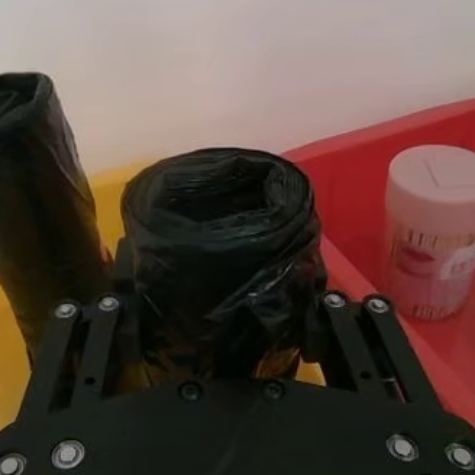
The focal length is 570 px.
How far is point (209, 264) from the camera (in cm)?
13.9
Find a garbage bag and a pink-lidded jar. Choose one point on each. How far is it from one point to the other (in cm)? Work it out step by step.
Garbage bag: at (2, 136), depth ≈ 18.7 cm
Pink-lidded jar: at (439, 186), depth ≈ 27.4 cm
Gap across the image ≈ 18.1 cm
Depth gap = 27.4 - 18.7 = 8.7 cm
Distance = sqrt(gap across the image^2 + depth gap^2) = sqrt(18.1^2 + 8.7^2) = 20.1 cm
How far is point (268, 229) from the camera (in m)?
0.140
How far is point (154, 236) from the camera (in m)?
0.142
